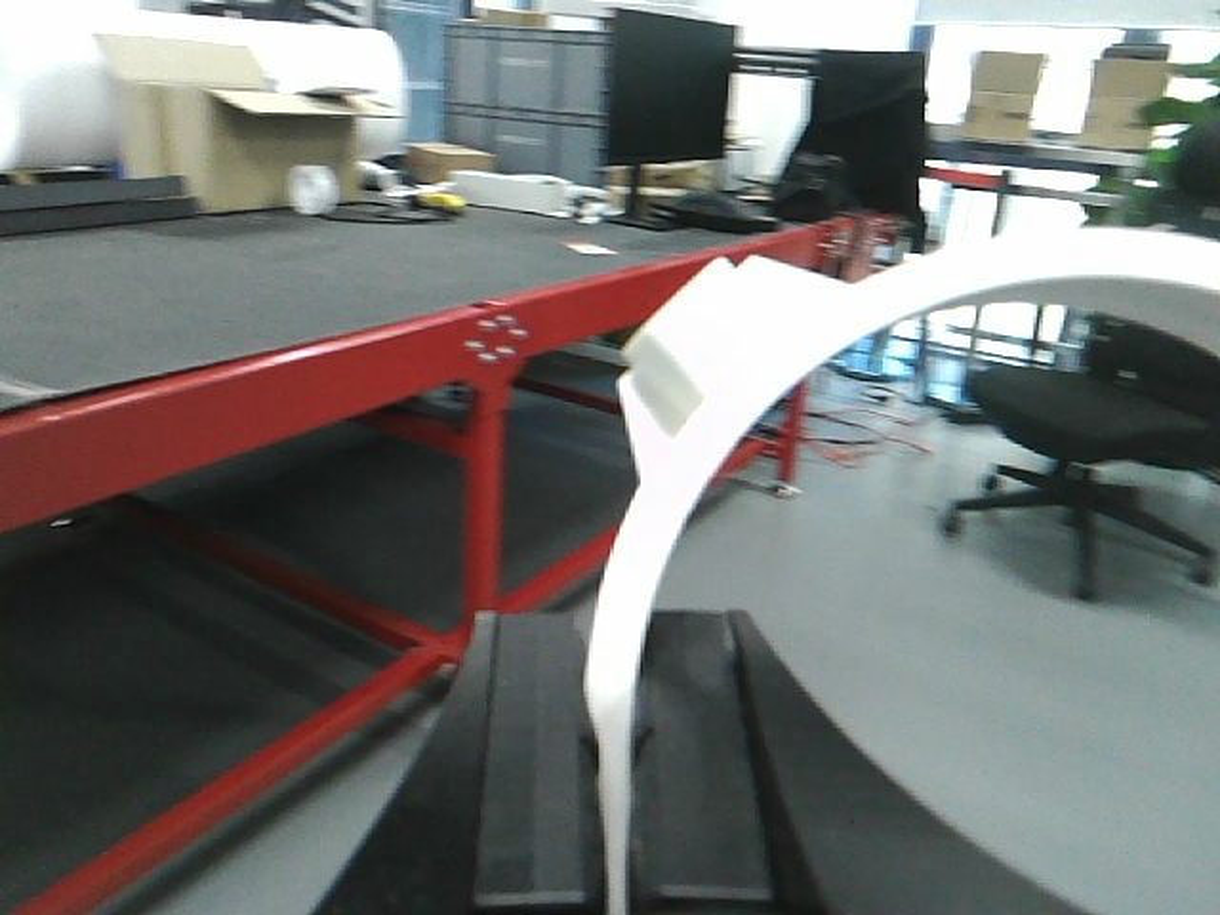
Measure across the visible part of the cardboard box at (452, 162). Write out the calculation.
Physical size: about 24.2 cm
Edges: (406, 162), (494, 162)
Size in pixels = 494 - 406 = 88 px
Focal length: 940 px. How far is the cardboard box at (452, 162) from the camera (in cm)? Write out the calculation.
Distance from the camera = focal length * physical size / size in pixels = 940 * 24.2 / 88 = 258.5 cm
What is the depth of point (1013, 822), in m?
1.50
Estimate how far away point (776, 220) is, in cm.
224.0
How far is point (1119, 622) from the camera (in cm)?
207.5
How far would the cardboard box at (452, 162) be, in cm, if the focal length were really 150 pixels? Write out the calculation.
Distance from the camera = focal length * physical size / size in pixels = 150 * 24.2 / 88 = 41.2 cm
